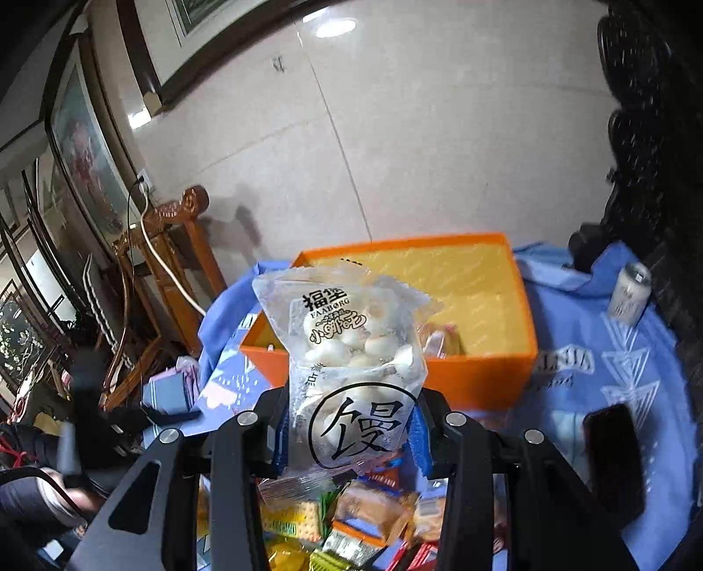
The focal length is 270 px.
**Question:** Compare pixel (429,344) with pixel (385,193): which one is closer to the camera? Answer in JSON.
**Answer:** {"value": "pixel (429,344)"}

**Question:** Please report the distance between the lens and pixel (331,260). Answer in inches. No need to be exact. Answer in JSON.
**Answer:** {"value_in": 18}

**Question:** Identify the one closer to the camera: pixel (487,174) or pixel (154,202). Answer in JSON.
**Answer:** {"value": "pixel (487,174)"}

